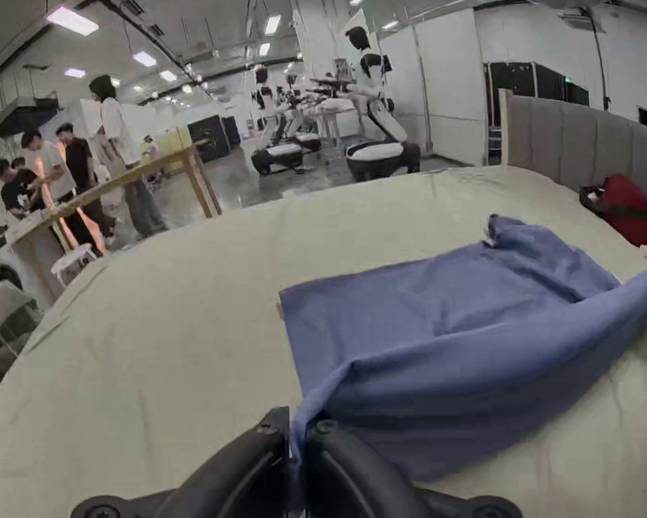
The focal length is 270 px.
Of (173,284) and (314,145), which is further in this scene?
(314,145)

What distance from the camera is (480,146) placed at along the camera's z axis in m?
2.404

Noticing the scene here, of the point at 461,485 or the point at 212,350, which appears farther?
the point at 212,350

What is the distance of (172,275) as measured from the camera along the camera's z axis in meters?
0.604

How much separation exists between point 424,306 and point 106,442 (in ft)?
1.665

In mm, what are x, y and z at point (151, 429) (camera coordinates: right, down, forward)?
(-221, 217, 247)

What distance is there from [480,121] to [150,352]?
10.251 feet

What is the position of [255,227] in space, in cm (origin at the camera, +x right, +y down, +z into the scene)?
(-20.0, -9.8, 77.7)

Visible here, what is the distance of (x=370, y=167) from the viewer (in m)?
2.391

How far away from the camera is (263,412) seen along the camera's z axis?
0.882 ft

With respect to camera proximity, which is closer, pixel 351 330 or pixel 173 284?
pixel 351 330

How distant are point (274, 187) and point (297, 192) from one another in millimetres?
475

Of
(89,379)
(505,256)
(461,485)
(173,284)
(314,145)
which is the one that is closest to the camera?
(461,485)

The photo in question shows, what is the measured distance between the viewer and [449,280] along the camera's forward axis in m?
0.424

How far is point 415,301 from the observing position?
0.392m

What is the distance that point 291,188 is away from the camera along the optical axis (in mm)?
2843

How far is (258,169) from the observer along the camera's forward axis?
11.550 ft

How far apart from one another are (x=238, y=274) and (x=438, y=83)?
329.4cm

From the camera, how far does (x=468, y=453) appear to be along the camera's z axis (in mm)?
184

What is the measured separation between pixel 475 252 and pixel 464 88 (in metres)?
2.789

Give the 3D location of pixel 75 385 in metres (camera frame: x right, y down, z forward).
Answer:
(-0.459, 0.221, 0.309)

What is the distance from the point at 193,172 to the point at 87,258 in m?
0.858

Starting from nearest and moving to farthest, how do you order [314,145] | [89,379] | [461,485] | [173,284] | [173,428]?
[461,485], [173,428], [89,379], [173,284], [314,145]
